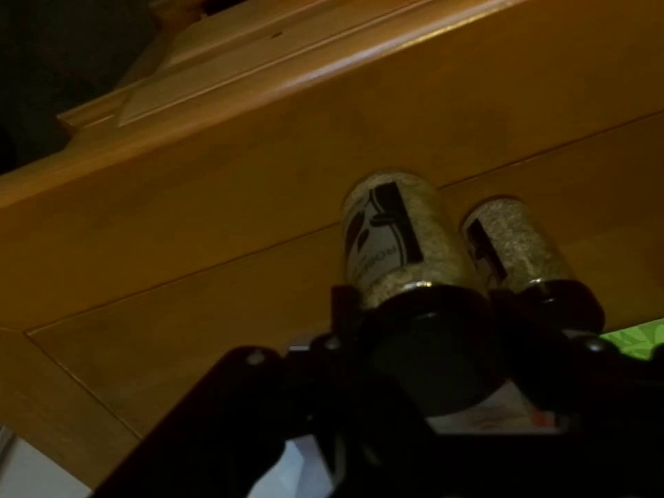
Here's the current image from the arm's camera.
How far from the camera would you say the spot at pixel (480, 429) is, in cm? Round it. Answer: 34
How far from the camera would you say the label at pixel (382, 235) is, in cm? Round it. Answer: 20
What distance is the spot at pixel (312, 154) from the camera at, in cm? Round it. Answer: 27
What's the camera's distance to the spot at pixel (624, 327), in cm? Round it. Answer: 37
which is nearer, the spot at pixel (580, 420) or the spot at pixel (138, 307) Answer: spot at pixel (580, 420)
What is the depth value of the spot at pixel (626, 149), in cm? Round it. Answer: 28
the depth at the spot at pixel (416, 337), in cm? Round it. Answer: 16
